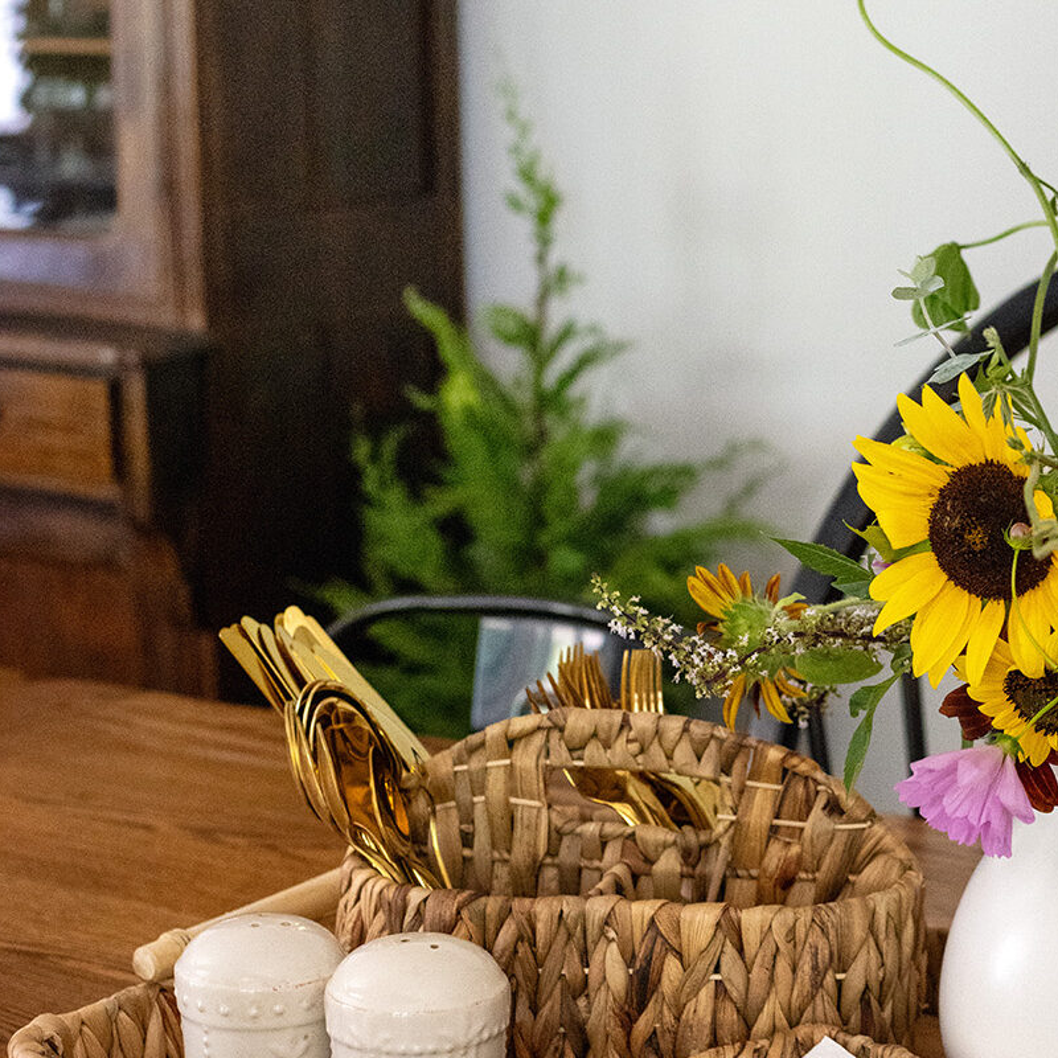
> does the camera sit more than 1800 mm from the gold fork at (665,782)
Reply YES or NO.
NO.
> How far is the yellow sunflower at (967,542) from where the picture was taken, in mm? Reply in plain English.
Depth: 929 mm.
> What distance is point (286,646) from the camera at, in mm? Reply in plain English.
I'd estimate 1143 mm.
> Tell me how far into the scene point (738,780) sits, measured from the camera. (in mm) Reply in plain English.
1133 mm.
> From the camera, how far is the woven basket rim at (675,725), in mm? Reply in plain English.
Close to 1127 mm.
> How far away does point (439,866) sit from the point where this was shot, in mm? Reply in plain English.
I'd say 1145 mm.
